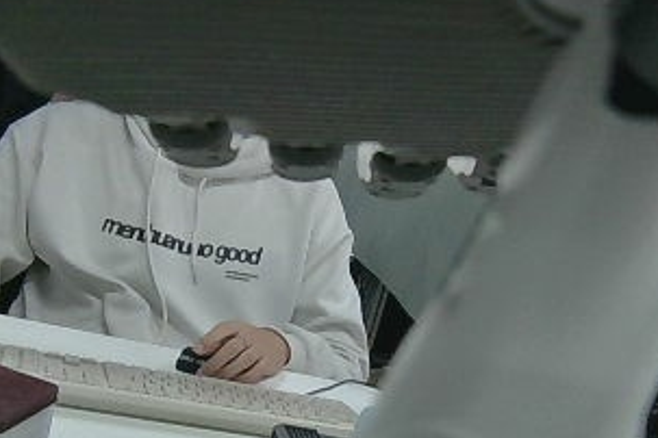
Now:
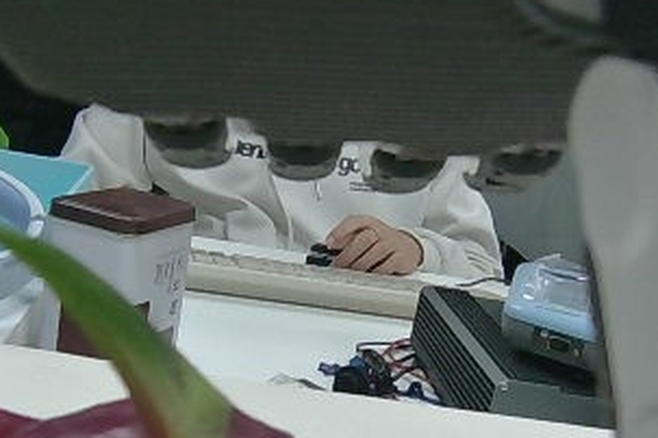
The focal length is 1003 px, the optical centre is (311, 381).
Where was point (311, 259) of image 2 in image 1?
[181, 363]
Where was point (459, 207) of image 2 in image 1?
[329, 299]
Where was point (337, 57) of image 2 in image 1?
on the gripper
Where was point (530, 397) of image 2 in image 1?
out of view
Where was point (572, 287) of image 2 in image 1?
out of view
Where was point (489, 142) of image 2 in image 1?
on the gripper
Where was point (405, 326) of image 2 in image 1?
out of view
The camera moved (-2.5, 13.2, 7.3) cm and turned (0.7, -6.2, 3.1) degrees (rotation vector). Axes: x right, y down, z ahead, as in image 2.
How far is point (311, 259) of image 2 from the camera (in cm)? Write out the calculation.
Same point in image 1: (181, 363)
Lens distortion: small
Without the rotation = (181, 363) rotated by (-0.7, 6.2, -3.1) degrees = (290, 379)
Disparity in y = 379 - 259 = 120 px
Pixels from centre = 379 - 381 = -2 px
Depth = (focal length × move down - pixels from centre × move ahead) / disparity = (1003 × 13.2 - (-2) × 7.3) / 120 = (13239.6 - (-14.6)) / 120 = 13254.2 / 120 = 110.5 cm
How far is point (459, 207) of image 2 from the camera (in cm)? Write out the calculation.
Same point in image 1: (329, 299)
Lens distortion: small
Without the rotation = (329, 299) rotated by (-0.7, 6.2, -3.1) degrees = (434, 307)
Disparity in y = 307 - 207 = 100 px
Pixels from centre = 307 - 381 = -74 px
Depth = (focal length × move down - pixels from centre × move ahead) / disparity = (1003 × 13.2 - (-74) × 7.3) / 100 = (13239.6 - (-540.2)) / 100 = 13779.8 / 100 = 137.8 cm
